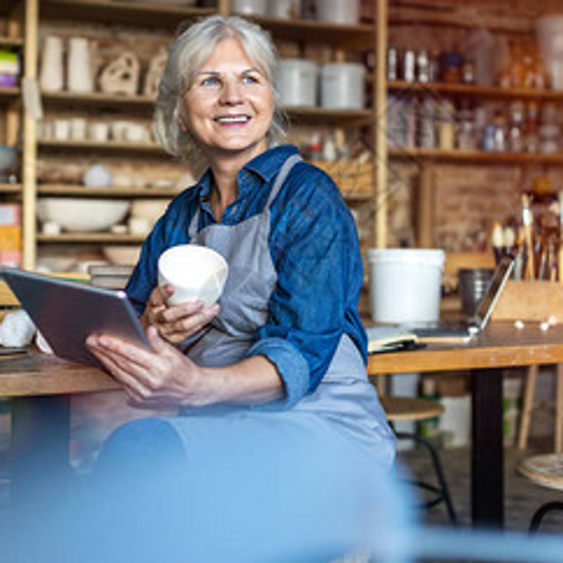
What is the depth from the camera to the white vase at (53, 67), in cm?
453.1
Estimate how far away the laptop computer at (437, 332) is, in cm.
230.9
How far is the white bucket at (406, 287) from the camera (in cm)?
248.8
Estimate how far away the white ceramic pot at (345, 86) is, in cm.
507.8
